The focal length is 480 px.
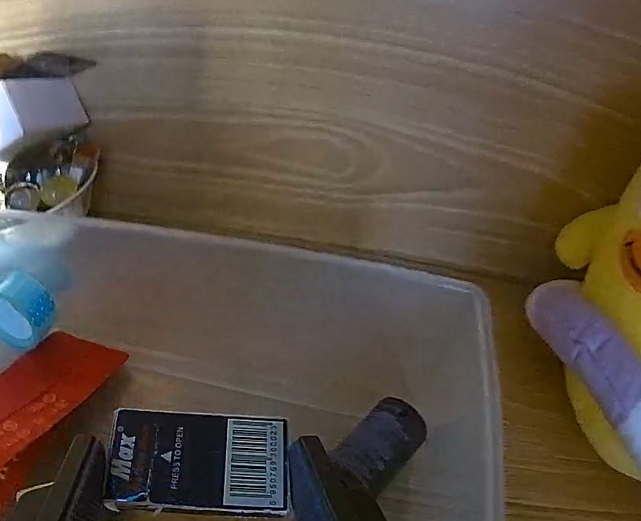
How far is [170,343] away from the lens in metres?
0.216

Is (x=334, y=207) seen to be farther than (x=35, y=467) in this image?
Yes

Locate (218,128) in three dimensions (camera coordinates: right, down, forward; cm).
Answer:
(-5.7, -7.9, 27.6)

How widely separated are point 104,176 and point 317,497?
27.6cm

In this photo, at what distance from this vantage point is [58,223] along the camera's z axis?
0.184 metres

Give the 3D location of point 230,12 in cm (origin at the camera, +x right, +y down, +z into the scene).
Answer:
(-4.0, -13.4, 23.4)

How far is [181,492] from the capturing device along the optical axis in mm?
98

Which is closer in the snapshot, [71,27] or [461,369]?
[461,369]

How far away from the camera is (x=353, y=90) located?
25.5 centimetres

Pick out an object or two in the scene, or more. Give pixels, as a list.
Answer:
- clear bin (489, 407)

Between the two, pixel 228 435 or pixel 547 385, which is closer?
pixel 228 435

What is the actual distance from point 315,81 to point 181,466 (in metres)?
0.214

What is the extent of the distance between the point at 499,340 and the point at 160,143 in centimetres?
23.3

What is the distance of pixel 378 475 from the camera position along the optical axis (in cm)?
16.6

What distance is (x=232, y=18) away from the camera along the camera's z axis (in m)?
0.236

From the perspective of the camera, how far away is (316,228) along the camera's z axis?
309 millimetres

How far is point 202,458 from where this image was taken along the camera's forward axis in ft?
0.344

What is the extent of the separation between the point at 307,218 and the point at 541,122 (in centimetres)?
15.7
